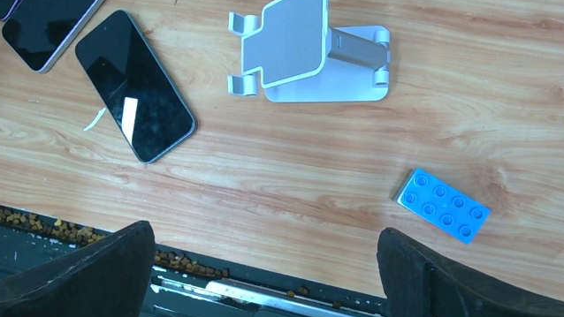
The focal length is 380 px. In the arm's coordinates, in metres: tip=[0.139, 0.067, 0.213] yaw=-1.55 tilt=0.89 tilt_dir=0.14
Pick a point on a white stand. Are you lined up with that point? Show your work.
White stand: pixel (306, 41)
Spot straight below the gripper: (309, 204)
Gap right in the picture ≈ 0.007 m
Gap up in the picture ≈ 0.116 m
Picture right, in the arm's axes = (cos(yaw), sin(yaw)) = (cos(-1.55), sin(-1.55)) = (0.021, -1.000)
Picture up, in the arm's axes = (-sin(yaw), cos(yaw)) = (1.000, 0.021)
Move = gap right × picture right + gap up × picture up = 0.007 × (0.021, -1.000) + 0.116 × (1.000, 0.021) = (0.116, -0.005) m
Goal = tip + move = (0.139, 0.067) + (0.116, -0.005) = (0.255, 0.062) m
Distance to move = √(0.116² + (-0.005)²) = 0.116 m
Lined up (within 0.02 m)? 0.116 ≥ 0.02, so no
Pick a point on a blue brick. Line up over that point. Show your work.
Blue brick: pixel (442, 206)
Spot straight below the gripper: (309, 204)
Gap right in the picture ≈ 0.107 m
Gap up in the picture ≈ 0.000 m
Picture right, in the arm's axes = (cos(yaw), sin(yaw)) = (cos(-1.55), sin(-1.55)) = (0.021, -1.000)
Picture up, in the arm's axes = (-sin(yaw), cos(yaw)) = (1.000, 0.021)
Move = gap right × picture right + gap up × picture up = 0.107 × (0.021, -1.000) + 0.000 × (1.000, 0.021) = (0.002, -0.107) m
Goal = tip + move = (0.139, 0.067) + (0.002, -0.107) = (0.141, -0.040) m
Distance to move = √(0.002² + (-0.107)²) = 0.107 m
Lined up to begin with (within 0.02 m)? 0.107 ≥ 0.02, so no
